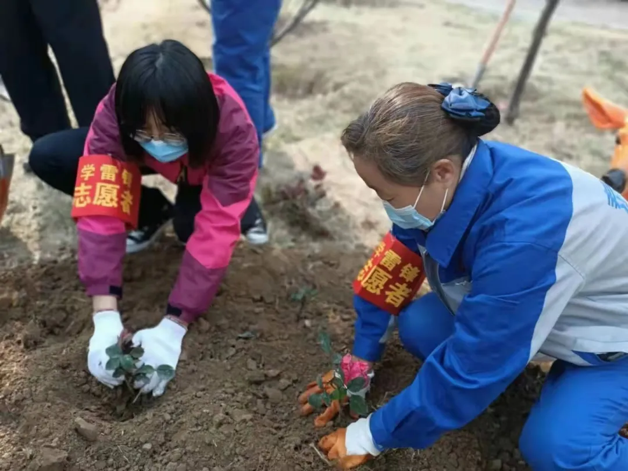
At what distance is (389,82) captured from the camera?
4.21m

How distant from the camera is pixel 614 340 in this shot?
149 centimetres

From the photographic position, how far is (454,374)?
1.35 m

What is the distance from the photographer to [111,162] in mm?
1878

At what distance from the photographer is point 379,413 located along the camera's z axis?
1.48 meters

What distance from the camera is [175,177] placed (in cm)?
210

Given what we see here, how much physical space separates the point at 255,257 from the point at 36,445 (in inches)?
43.2

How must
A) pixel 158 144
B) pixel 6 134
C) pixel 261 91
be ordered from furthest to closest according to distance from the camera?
pixel 6 134 > pixel 261 91 > pixel 158 144

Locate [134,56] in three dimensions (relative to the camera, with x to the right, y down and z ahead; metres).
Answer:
(-0.46, -0.46, 1.65)

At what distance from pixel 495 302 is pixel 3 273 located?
180cm

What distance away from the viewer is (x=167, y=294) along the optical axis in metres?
2.20

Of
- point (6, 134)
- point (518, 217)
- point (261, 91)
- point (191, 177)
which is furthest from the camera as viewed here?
point (6, 134)

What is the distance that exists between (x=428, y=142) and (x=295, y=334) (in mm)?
1009

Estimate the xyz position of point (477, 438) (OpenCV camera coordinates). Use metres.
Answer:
(0.46, 0.57, 1.79)

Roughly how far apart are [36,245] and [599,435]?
2100mm

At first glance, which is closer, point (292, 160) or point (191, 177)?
point (191, 177)

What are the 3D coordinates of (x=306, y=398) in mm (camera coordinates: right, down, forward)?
(-20, 457, 1790)

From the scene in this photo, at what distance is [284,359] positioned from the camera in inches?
77.6

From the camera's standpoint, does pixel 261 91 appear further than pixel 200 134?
Yes

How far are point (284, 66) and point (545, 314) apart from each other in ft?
10.9

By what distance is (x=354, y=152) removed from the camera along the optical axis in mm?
1342

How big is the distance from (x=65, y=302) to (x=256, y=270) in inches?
26.4

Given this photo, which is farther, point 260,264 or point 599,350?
point 260,264
